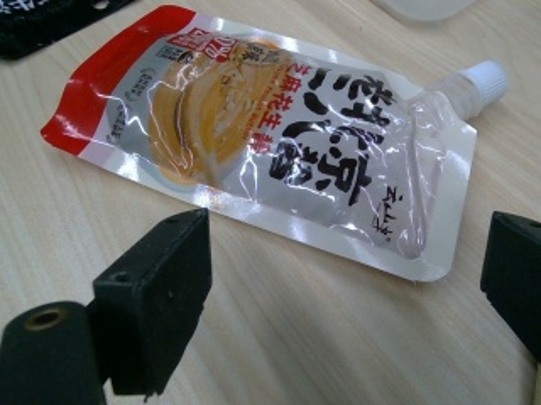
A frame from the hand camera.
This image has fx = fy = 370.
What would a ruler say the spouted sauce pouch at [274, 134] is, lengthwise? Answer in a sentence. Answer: I'd put the spouted sauce pouch at [274, 134] at 16.2 cm.
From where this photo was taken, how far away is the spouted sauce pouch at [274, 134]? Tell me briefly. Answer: About 13.8 cm.
